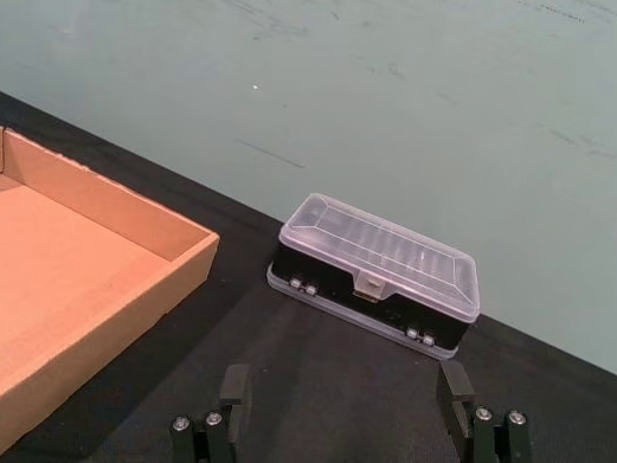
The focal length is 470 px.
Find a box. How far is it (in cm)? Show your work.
Position in the image: (400, 284)
Edge pixels: (279, 233), (477, 317)
Span in pixels = √((477 − 279)² + (317 − 233)²) = 215 px
Real span ≈ 15.2 cm
Depth = focal length × real span ÷ span in pixels = 470 × 15.2 ÷ 215 = 33.2 cm
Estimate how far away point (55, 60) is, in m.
0.816
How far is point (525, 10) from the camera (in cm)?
55.2
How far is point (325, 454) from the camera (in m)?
0.248
